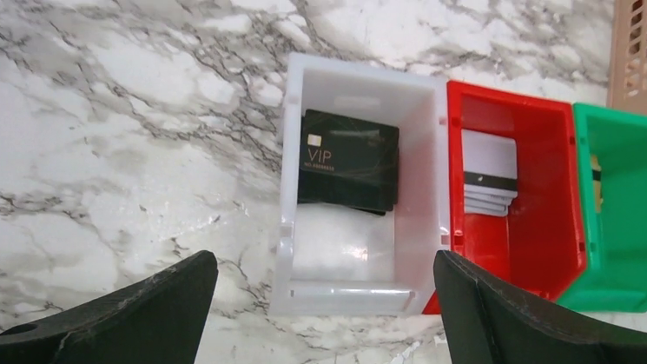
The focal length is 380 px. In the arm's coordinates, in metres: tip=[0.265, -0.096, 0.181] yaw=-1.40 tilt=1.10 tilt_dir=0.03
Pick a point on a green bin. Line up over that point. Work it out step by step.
Green bin: pixel (641, 263)
Going straight down, the gripper lands at: (291, 271)
Offset right in the picture ≈ 0.342 m
Offset up in the picture ≈ 0.011 m
Picture right, in the arm's axes = (cos(yaw), sin(yaw)) = (cos(-1.40), sin(-1.40)) = (0.170, -0.985)
Picture up, in the arm's axes = (-sin(yaw), cos(yaw)) = (0.985, 0.170)
Move = offset right × picture right + offset up × picture up = 0.342 × (0.170, -0.985) + 0.011 × (0.985, 0.170) = (0.069, -0.335) m
Goal = tip + move = (0.265, -0.096) + (0.069, -0.335) = (0.334, -0.431) m
Length of the move = √(0.069² + (-0.335)²) = 0.342 m
Lined up already (within 0.02 m)? 0.342 ≥ 0.02, so no
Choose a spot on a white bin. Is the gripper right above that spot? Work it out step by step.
White bin: pixel (358, 90)
Going straight down, the gripper lands at: (291, 271)
Offset right in the picture ≈ 0.048 m
Offset up in the picture ≈ 0.136 m
Picture right, in the arm's axes = (cos(yaw), sin(yaw)) = (cos(-1.40), sin(-1.40)) = (0.170, -0.985)
Picture up, in the arm's axes = (-sin(yaw), cos(yaw)) = (0.985, 0.170)
Move = offset right × picture right + offset up × picture up = 0.048 × (0.170, -0.985) + 0.136 × (0.985, 0.170) = (0.142, -0.024) m
Goal = tip + move = (0.265, -0.096) + (0.142, -0.024) = (0.407, -0.120) m
Length of the move = √(0.142² + (-0.024)²) = 0.144 m
Lined up (within 0.02 m)? 0.144 ≥ 0.02, so no
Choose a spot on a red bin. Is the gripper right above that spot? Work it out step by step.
Red bin: pixel (526, 246)
Going straight down, the gripper lands at: (291, 271)
Offset right in the picture ≈ 0.223 m
Offset up in the picture ≈ 0.027 m
Picture right, in the arm's axes = (cos(yaw), sin(yaw)) = (cos(-1.40), sin(-1.40)) = (0.170, -0.985)
Picture up, in the arm's axes = (-sin(yaw), cos(yaw)) = (0.985, 0.170)
Move = offset right × picture right + offset up × picture up = 0.223 × (0.170, -0.985) + 0.027 × (0.985, 0.170) = (0.065, -0.215) m
Goal = tip + move = (0.265, -0.096) + (0.065, -0.215) = (0.330, -0.311) m
Length of the move = √(0.065² + (-0.215)²) = 0.225 m
Lined up (within 0.02 m)? 0.225 ≥ 0.02, so no
